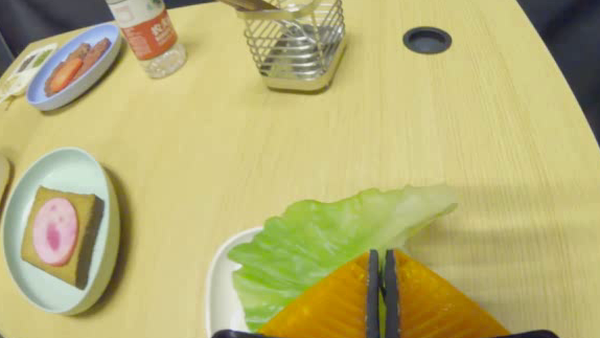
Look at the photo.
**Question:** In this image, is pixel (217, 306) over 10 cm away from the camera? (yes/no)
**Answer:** Yes

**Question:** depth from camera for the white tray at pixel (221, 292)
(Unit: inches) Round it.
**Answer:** Approximately 8 in

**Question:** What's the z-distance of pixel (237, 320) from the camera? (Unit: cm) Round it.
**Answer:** Approximately 20 cm

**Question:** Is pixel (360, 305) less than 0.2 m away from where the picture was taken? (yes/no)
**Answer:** Yes

